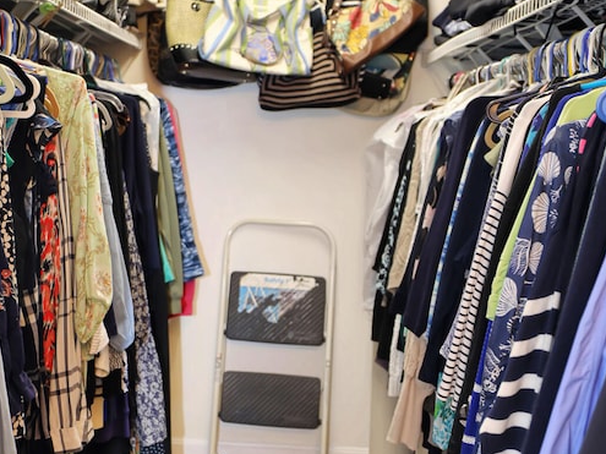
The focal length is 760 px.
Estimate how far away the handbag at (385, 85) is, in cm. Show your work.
Opposite edges: (350, 112), (414, 55)
Actual size ≈ 33.2 cm
Size in pixels = √((414 − 350)² + (112 − 55)²) = 86 px
Depth = focal length × actual size ÷ size in pixels = 760 × 33.2 ÷ 86 = 293.4 cm
